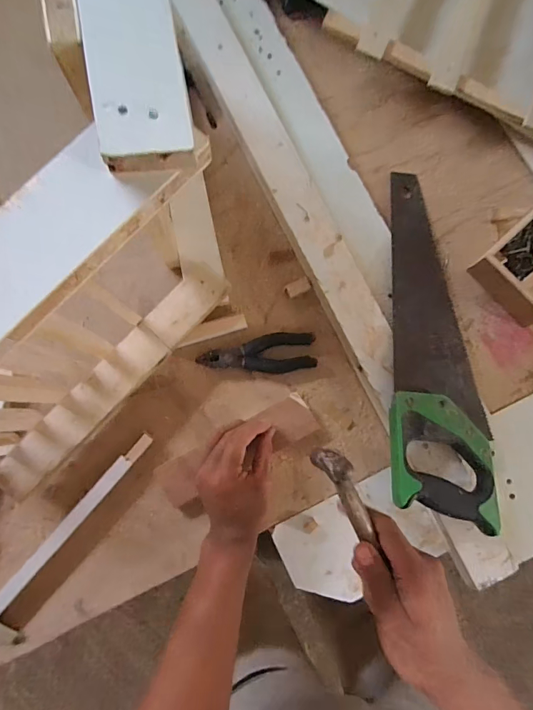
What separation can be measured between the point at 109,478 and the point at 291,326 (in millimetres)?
288

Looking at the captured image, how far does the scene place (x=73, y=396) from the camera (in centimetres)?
46.8

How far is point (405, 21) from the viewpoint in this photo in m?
0.536

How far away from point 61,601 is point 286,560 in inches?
10.60

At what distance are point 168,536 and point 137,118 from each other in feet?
1.479

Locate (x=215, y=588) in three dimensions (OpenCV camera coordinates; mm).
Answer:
(-51, 235, 410)

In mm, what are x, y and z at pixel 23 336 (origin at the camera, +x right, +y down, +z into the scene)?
(-125, -9, 210)

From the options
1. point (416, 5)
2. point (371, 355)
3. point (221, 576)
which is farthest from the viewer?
point (416, 5)

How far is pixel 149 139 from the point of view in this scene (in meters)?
0.199

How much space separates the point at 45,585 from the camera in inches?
18.74

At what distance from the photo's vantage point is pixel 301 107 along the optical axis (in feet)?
1.753

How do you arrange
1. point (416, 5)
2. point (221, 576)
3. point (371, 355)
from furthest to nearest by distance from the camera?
point (416, 5)
point (371, 355)
point (221, 576)

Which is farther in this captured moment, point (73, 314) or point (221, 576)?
point (73, 314)

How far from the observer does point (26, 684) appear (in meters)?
1.178

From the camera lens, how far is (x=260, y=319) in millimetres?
527

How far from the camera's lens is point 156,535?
49.5 centimetres

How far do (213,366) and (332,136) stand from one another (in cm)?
33.6

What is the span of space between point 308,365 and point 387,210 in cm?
22.9

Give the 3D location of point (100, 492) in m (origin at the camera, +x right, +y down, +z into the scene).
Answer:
(-0.195, 0.162, 0.480)

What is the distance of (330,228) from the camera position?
1.640 feet

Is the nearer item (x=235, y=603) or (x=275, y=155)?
(x=235, y=603)

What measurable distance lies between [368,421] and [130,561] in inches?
13.31

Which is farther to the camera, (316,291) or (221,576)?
(316,291)
